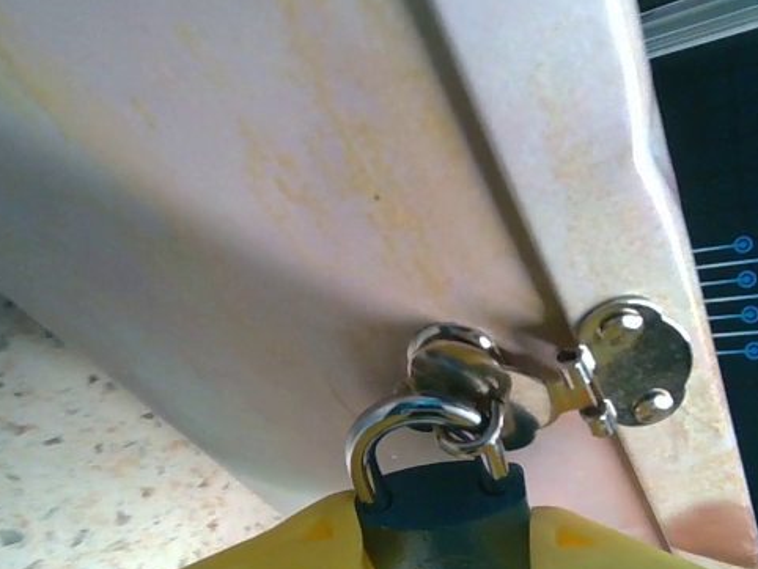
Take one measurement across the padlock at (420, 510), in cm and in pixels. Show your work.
Physical span ≈ 2.3 cm
Opposite edges: (359, 521), (525, 493)
Span in the image = √((525 − 359)² + (521 − 493)²) = 168 px
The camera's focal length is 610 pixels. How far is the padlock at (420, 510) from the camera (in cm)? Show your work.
Depth = focal length × physical span ÷ span in the image = 610 × 2.3 ÷ 168 = 8.4 cm
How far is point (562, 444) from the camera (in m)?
0.097
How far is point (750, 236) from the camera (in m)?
0.630
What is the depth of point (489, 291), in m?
0.068
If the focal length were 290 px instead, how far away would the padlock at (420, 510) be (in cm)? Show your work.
Depth = focal length × physical span ÷ span in the image = 290 × 2.3 ÷ 168 = 4.0 cm
